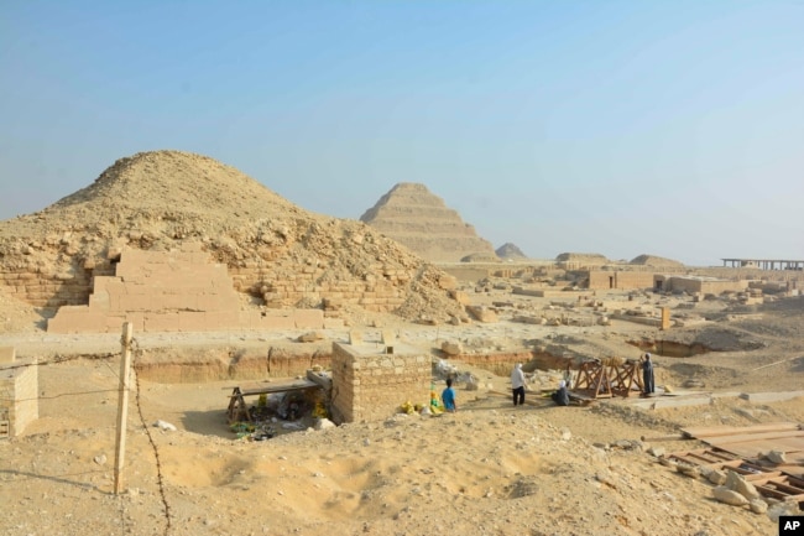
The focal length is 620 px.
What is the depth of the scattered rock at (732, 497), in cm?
634.8
